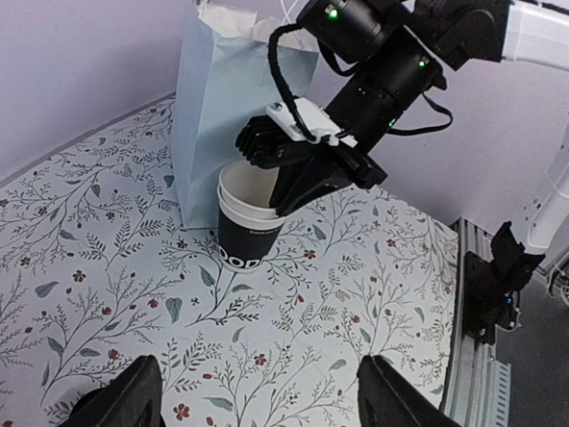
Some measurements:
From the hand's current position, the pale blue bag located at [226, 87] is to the left.
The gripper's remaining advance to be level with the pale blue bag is 275 millimeters.
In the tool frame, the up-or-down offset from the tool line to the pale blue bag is 61 millimeters up.
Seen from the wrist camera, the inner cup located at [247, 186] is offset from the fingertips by 14 millimeters left.
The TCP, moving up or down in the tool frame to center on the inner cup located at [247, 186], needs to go 55 millimeters down.
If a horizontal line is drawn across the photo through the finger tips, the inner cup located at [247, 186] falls above it.
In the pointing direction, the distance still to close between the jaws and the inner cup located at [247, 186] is 295 millimeters.
